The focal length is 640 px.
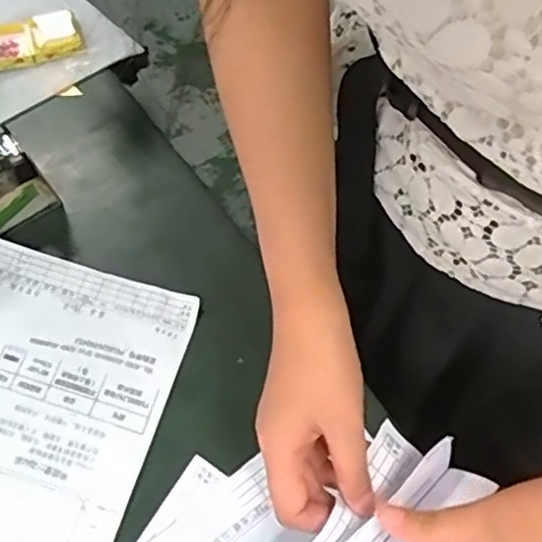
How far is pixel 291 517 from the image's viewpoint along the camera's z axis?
0.36 meters

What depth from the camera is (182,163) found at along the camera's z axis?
60.3 centimetres

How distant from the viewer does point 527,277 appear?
38.8 cm

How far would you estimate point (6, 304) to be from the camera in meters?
0.54

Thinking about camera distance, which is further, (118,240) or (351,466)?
(118,240)

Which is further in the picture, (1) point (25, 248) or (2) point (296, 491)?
(1) point (25, 248)

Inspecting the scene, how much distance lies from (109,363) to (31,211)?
16.2cm

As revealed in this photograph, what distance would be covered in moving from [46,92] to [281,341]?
1.388 feet

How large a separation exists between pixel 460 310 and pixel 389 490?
14.0 cm

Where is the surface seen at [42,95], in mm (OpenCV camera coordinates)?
(-235, -180, 634)

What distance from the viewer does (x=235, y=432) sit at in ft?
1.63

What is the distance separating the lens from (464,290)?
440 millimetres

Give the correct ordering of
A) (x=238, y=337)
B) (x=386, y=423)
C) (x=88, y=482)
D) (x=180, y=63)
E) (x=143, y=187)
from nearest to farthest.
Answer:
1. (x=386, y=423)
2. (x=88, y=482)
3. (x=238, y=337)
4. (x=143, y=187)
5. (x=180, y=63)

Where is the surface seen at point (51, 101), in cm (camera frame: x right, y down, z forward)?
(-22.5, -17.3, 63.2)

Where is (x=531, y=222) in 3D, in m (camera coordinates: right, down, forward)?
(0.141, -0.026, 0.344)

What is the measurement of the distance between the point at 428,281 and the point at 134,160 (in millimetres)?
310

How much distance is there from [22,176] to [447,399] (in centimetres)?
41.7

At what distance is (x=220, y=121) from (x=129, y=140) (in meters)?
0.89

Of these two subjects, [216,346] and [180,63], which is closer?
[216,346]

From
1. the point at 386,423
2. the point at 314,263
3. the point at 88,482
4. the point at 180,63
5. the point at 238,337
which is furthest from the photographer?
the point at 180,63

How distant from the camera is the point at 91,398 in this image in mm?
510

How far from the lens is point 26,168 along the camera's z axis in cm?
52.8

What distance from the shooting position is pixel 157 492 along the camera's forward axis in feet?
1.57
